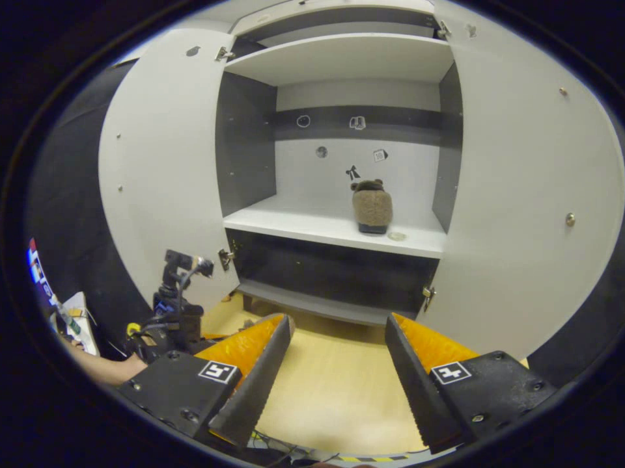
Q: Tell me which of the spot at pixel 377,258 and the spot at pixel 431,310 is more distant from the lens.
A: The spot at pixel 377,258
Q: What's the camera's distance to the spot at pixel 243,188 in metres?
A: 0.524 m
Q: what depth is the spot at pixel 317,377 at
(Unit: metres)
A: 0.349 m
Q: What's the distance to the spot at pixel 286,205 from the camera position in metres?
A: 0.569 m
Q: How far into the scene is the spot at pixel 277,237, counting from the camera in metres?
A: 0.664 m
